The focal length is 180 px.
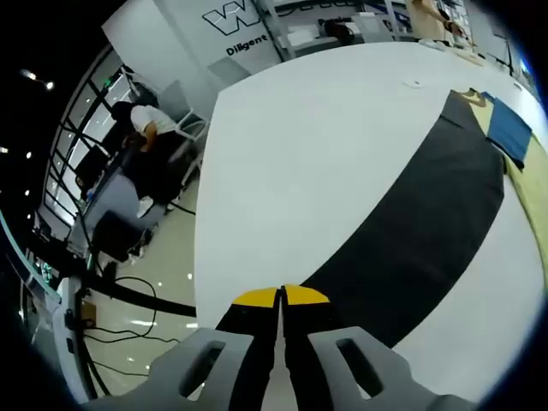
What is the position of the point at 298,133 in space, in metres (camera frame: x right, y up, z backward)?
(0.030, 0.108, -0.256)

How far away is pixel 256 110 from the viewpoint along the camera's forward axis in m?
0.370

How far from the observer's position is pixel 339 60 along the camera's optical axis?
43.9 centimetres

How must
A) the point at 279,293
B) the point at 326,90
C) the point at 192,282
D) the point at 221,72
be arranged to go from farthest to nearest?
the point at 221,72 > the point at 192,282 > the point at 326,90 > the point at 279,293

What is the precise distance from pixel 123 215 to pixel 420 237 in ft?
6.702

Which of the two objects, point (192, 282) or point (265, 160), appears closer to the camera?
point (265, 160)

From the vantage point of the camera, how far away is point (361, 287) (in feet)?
0.384

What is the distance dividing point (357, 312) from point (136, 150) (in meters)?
1.743

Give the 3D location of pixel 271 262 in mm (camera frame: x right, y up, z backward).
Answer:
(-6, -52, -161)

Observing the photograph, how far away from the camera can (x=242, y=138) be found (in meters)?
0.312

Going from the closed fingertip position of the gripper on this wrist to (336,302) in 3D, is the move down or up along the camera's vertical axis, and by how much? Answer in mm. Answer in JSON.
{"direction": "down", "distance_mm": 22}

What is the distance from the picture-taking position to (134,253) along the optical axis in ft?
4.844

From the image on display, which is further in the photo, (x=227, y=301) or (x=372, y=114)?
(x=372, y=114)

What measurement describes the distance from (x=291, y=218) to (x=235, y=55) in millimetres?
2400

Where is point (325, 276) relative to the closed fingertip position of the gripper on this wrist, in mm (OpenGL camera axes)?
(40, -6, -9)

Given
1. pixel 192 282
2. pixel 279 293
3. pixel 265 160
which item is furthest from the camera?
pixel 192 282

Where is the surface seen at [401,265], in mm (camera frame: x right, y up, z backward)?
(97, -47, -113)

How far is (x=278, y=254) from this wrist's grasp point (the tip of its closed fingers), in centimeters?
3.9

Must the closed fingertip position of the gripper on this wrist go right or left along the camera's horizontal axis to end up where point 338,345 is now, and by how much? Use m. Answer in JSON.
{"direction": "right", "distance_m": 0.026}

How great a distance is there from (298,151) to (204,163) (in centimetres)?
18.6

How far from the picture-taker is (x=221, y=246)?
0.194 meters

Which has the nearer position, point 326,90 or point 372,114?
point 372,114

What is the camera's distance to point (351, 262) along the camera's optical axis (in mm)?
132

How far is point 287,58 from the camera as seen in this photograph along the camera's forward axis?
1.686 metres

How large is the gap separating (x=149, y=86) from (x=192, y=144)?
1.054 m

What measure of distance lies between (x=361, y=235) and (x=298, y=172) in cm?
10.5

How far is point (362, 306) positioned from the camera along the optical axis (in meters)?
0.107
